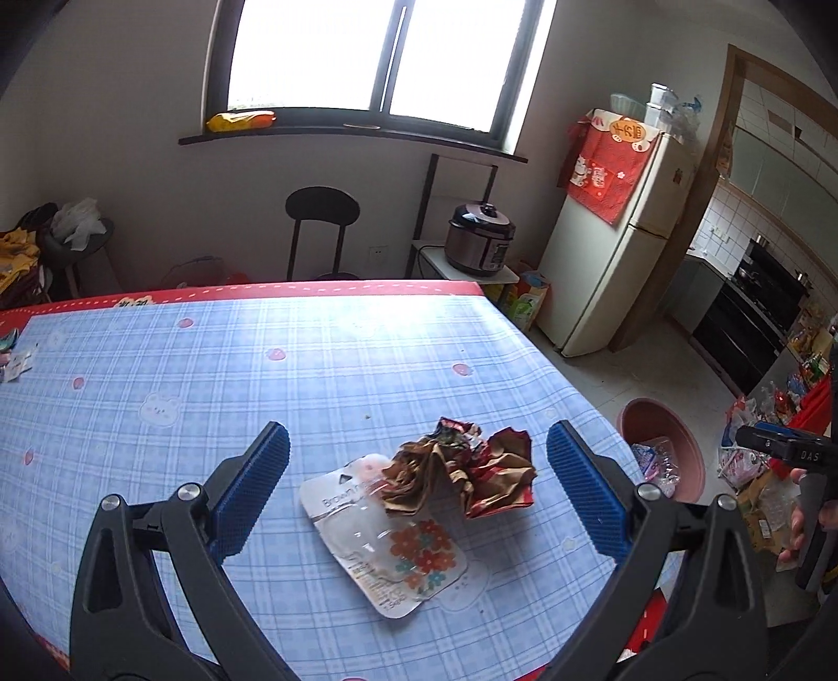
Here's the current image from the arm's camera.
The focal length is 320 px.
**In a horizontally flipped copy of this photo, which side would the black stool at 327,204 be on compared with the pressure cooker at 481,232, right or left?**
Right

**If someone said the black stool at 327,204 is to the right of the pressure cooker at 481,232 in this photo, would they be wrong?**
Yes

